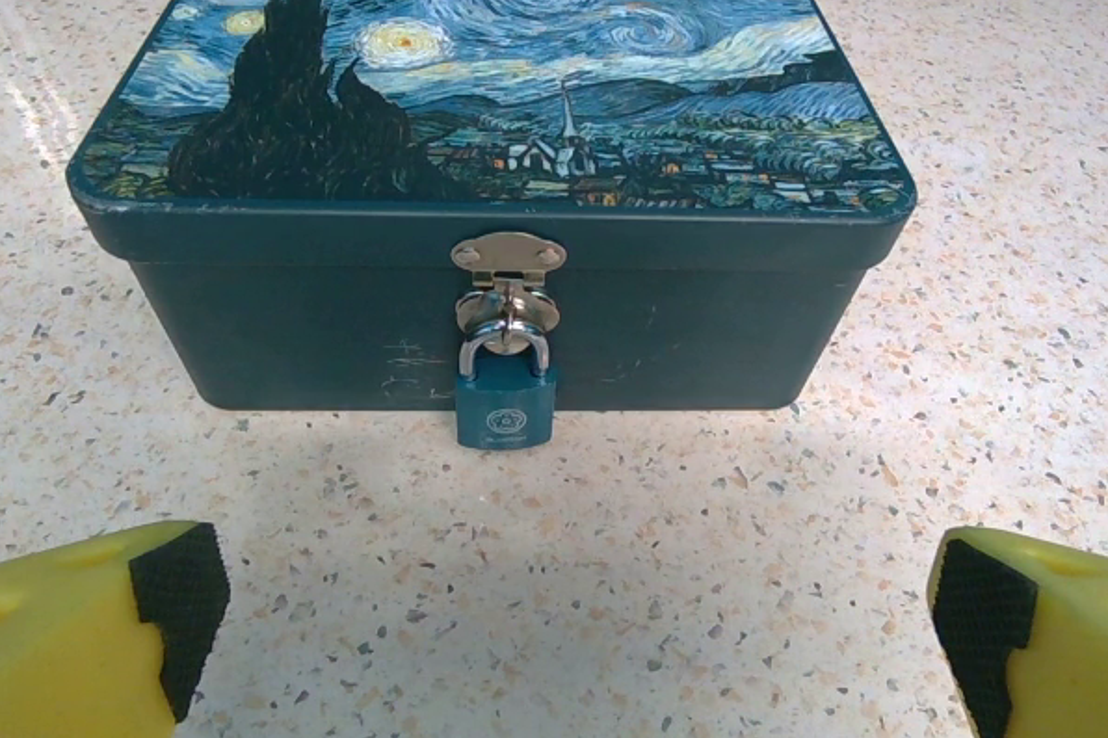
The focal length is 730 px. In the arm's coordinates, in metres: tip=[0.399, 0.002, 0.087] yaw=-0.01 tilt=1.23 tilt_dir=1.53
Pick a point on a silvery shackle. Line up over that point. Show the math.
Silvery shackle: pixel (502, 333)
Going straight down, the gripper lands at: (542, 716)
Offset right in the image ≈ -0.014 m
Offset up in the image ≈ 0.066 m
Image right, in the arm's axes = (cos(yaw), sin(yaw)) = (cos(-0.01), sin(-0.01)) = (1.000, -0.010)
Image up, in the arm's axes = (-sin(yaw), cos(yaw)) = (0.010, 1.000)
Move = offset right × image right + offset up × image up = -0.014 × (1.000, -0.010) + 0.066 × (0.010, 1.000) = (-0.013, 0.066) m
Goal = tip + move = (0.399, 0.002) + (-0.013, 0.066) = (0.386, 0.068) m
Distance to move = √((-0.013)² + 0.066²) = 0.067 m
Lined up to begin with (within 0.02 m)? 0.067 ≥ 0.02, so no
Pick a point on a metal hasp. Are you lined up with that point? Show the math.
Metal hasp: pixel (506, 266)
Going straight down, the gripper lands at: (542, 716)
Offset right in the image ≈ -0.013 m
Offset up in the image ≈ 0.068 m
Image right, in the arm's axes = (cos(yaw), sin(yaw)) = (cos(-0.01), sin(-0.01)) = (1.000, -0.010)
Image up, in the arm's axes = (-sin(yaw), cos(yaw)) = (0.010, 1.000)
Move = offset right × image right + offset up × image up = -0.013 × (1.000, -0.010) + 0.068 × (0.010, 1.000) = (-0.012, 0.068) m
Goal = tip + move = (0.399, 0.002) + (-0.012, 0.068) = (0.387, 0.070) m
Distance to move = √((-0.012)² + 0.068²) = 0.069 m
Lined up (within 0.02 m)? 0.069 ≥ 0.02, so no
